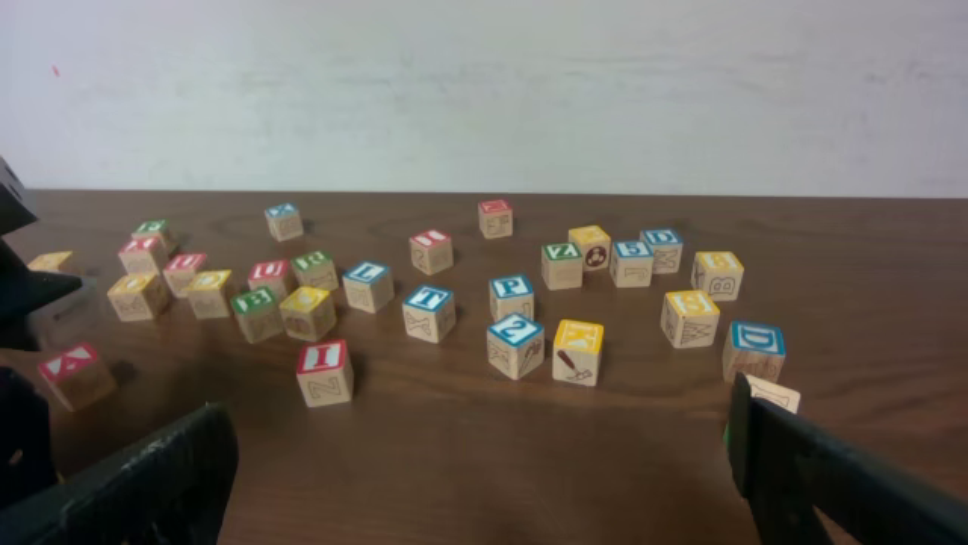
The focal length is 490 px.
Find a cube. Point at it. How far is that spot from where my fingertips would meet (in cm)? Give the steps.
Where the fingertips would meet: at (478, 451), depth ≈ 9.5 cm
Cube: at (324, 371), depth ≈ 31.7 cm
Forward = object depth - fingertip depth = 31.7 - 9.5 = 22.2 cm
Right of the fingertips ≈ -10.0 cm
Down from the fingertips ≈ 3.0 cm
Distance = √(forward² + right² + down²) = √(22.2² + (-10.0)² + 3.0²) = 24.5 cm
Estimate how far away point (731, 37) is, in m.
0.502
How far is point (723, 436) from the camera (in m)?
0.292
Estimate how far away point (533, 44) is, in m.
0.535
